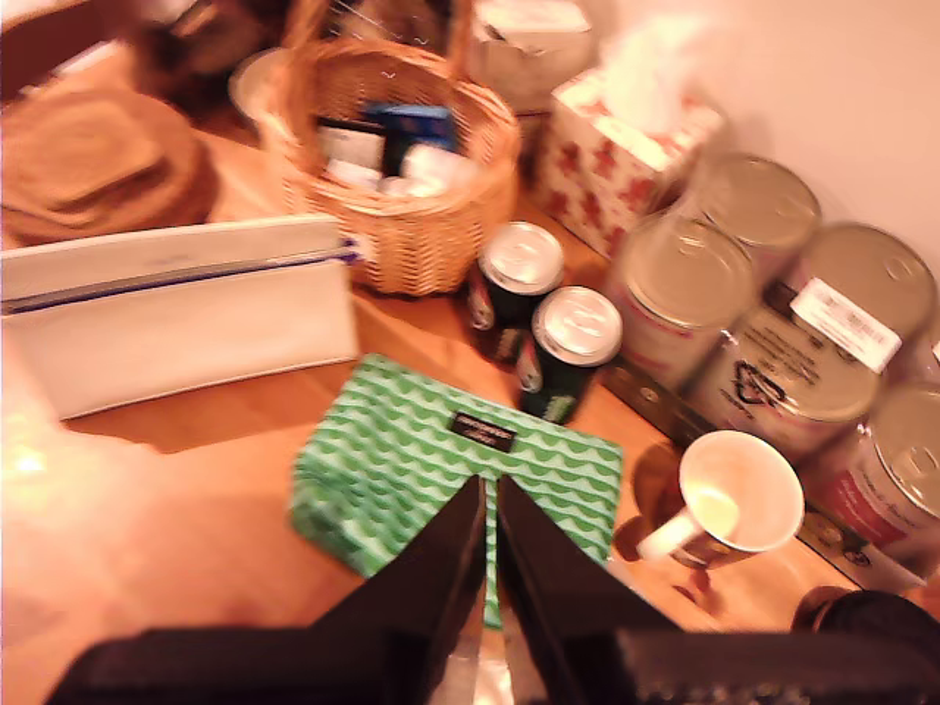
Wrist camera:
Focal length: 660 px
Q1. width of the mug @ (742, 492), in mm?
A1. 73 millimetres.

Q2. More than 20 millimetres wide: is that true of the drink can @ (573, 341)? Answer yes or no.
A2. Yes.

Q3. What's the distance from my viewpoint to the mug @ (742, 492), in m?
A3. 0.493 metres.

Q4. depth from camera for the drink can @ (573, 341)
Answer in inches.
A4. 17.6 inches.

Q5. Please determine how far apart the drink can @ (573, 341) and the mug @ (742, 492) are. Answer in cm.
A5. 17.7 centimetres.

